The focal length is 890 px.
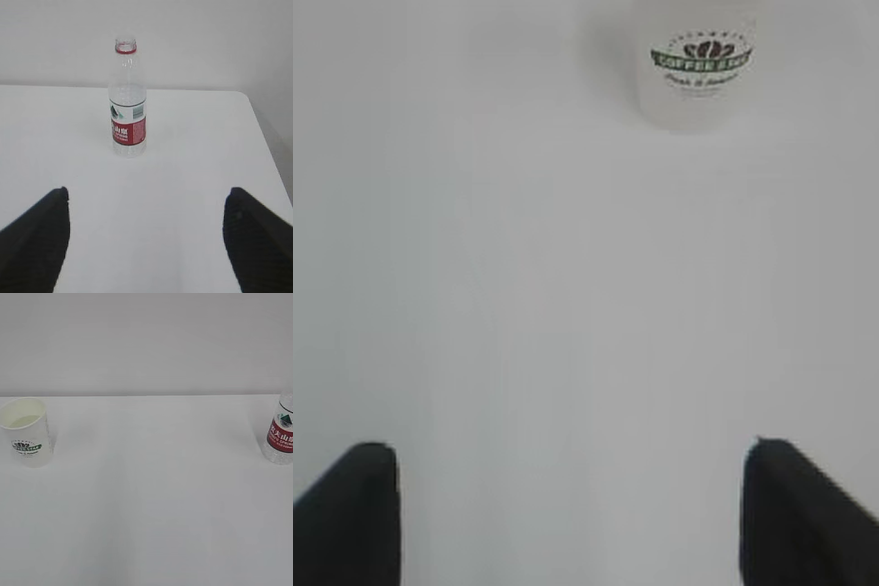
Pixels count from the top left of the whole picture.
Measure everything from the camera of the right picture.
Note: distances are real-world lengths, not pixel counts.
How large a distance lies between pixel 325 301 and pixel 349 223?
5.0 cm

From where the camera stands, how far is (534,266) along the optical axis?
18.11 inches

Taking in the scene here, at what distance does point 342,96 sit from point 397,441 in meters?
0.23

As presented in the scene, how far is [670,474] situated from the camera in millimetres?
400

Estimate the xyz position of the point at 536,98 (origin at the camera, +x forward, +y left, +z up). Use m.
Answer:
(0.527, 0.030, 0.116)

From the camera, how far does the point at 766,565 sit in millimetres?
107

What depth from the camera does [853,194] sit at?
49.2cm

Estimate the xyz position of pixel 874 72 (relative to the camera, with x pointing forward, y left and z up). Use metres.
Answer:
(0.542, -0.173, 0.132)

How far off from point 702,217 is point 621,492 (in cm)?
16.1

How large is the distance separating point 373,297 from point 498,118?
138 mm

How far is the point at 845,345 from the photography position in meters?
0.44

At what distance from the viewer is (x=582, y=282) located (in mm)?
455

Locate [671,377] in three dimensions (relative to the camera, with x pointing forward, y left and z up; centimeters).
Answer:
(42.7, -4.1, -4.0)

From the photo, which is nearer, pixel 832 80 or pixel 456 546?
pixel 456 546

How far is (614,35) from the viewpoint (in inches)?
21.93

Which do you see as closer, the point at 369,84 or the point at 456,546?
the point at 456,546

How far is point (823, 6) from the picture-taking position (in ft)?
1.89

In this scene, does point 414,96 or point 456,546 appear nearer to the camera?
point 456,546

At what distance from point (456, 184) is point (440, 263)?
0.173 ft

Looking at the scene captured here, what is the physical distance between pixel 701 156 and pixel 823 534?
1.405 feet

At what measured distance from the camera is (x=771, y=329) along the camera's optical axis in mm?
443
